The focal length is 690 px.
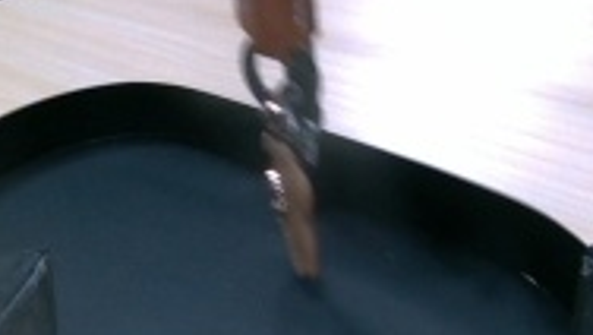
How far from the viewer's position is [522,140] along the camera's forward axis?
1.032 ft

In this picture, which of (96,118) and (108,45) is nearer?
(96,118)

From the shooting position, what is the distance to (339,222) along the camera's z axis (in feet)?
0.896

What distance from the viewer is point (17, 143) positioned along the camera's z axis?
12.94 inches

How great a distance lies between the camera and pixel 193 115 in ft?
1.053

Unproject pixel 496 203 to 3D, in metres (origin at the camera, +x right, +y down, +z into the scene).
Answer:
(0.066, 0.012, 0.231)

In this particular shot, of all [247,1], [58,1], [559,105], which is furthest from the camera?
[58,1]

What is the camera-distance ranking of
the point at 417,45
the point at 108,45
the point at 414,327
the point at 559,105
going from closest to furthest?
the point at 414,327 → the point at 559,105 → the point at 417,45 → the point at 108,45

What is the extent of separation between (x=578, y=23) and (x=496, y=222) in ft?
0.704

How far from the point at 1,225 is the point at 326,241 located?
148mm

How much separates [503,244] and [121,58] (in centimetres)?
28.6

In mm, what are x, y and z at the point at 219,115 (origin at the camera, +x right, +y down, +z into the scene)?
(-35, -23, 309)

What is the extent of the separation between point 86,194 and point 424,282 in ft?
0.525

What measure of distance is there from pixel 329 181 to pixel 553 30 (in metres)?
0.194

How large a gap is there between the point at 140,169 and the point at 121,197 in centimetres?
2.2

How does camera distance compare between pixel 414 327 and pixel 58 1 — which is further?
pixel 58 1

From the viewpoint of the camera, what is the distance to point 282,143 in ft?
0.703

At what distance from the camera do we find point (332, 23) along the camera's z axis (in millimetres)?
442

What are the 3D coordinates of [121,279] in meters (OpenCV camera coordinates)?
(-0.069, 0.044, 0.262)

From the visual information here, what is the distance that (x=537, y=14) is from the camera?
419mm

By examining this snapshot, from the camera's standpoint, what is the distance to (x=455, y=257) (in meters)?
0.249

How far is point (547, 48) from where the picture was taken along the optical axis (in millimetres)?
381

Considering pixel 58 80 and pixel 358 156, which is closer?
pixel 358 156
